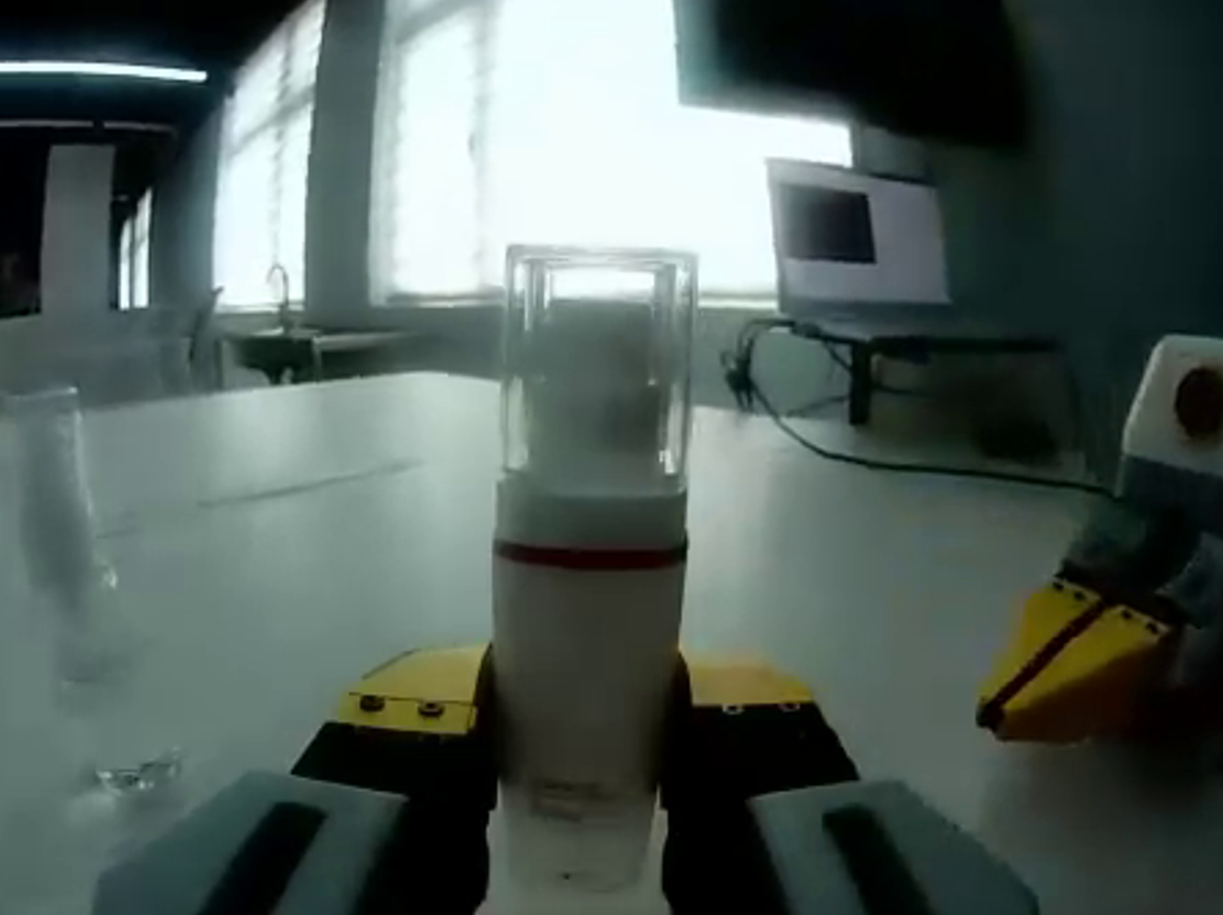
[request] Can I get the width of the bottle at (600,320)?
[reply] Roughly 2.8 centimeters.
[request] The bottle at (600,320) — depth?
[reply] About 8.1 centimeters from the camera.
